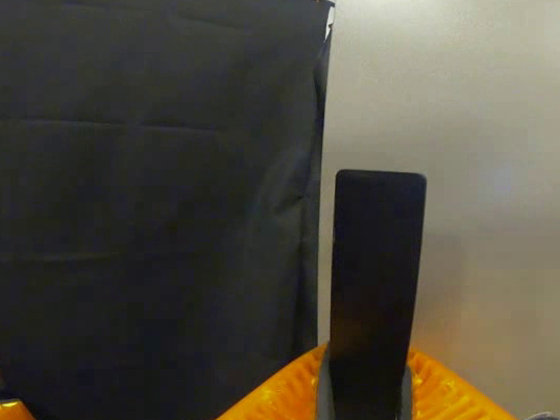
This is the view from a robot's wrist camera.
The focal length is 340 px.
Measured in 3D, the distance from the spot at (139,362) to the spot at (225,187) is twenty inches.
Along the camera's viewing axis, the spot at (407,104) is six inches out.
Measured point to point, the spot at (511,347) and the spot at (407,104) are six inches apart.
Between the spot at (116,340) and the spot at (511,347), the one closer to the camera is the spot at (511,347).
